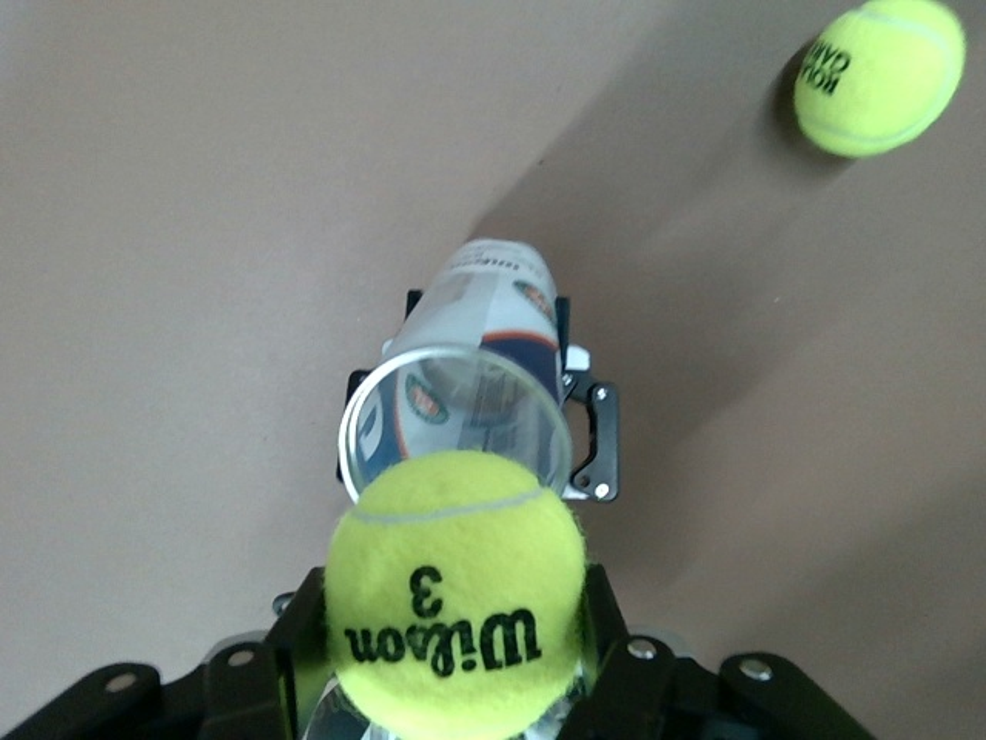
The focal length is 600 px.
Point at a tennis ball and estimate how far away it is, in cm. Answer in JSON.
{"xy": [456, 566], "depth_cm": 12.6}
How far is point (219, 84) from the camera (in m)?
0.34
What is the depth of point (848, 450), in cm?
42.1
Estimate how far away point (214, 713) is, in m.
0.09
